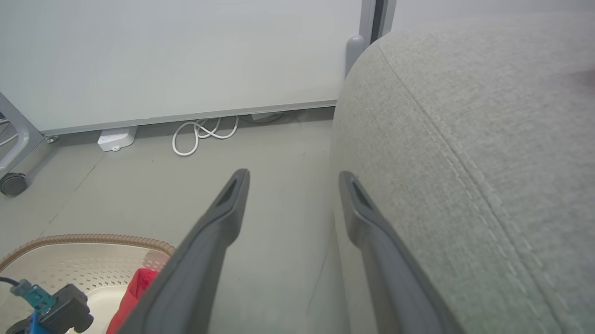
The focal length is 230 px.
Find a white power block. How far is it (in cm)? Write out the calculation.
Location: (115, 138)
Edge pixels: (97, 142), (134, 137)
Apparent size = √((134 - 97)² + (142 - 137)²) = 37 px
Physical size ≈ 10.7 cm
Depth = focal length × physical size / apparent size = 230 × 10.7 / 37 = 66.5 cm
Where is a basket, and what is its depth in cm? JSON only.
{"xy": [93, 241], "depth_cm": 30.9}
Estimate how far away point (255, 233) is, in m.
0.47
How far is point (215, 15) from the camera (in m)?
0.48
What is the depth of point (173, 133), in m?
0.72
